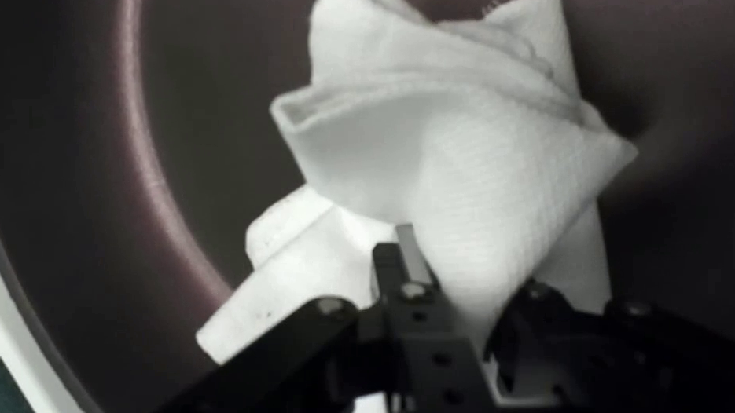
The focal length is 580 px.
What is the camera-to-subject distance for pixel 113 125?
23.0 centimetres

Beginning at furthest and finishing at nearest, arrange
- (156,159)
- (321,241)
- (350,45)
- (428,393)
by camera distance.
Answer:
(156,159)
(321,241)
(350,45)
(428,393)

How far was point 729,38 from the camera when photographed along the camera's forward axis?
150mm

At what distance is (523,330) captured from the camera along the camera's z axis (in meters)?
0.118

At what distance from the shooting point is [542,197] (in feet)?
0.433

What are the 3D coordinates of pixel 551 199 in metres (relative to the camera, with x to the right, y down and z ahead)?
(0.041, -0.002, 0.132)

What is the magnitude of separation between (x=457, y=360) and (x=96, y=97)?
0.193 metres

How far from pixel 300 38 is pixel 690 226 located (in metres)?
0.131

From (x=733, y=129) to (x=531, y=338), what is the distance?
86 millimetres

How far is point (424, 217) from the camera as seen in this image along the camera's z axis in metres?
0.148

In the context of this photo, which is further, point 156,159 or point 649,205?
point 156,159

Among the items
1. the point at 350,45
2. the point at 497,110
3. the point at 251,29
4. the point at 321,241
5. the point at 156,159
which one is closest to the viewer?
the point at 497,110

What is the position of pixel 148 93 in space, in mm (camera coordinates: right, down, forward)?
(-88, -46, 227)

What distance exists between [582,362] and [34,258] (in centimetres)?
19.5

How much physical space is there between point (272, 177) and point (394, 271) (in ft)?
0.293

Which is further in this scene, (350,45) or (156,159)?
(156,159)

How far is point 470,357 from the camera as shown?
9.7cm

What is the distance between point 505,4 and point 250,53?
9.1cm

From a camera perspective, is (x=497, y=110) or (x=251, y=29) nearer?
(x=497, y=110)

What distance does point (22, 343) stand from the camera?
271 mm

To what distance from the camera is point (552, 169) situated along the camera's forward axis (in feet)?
0.434

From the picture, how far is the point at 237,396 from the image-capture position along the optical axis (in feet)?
0.304

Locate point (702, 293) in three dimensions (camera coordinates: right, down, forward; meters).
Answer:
(0.092, 0.024, 0.165)
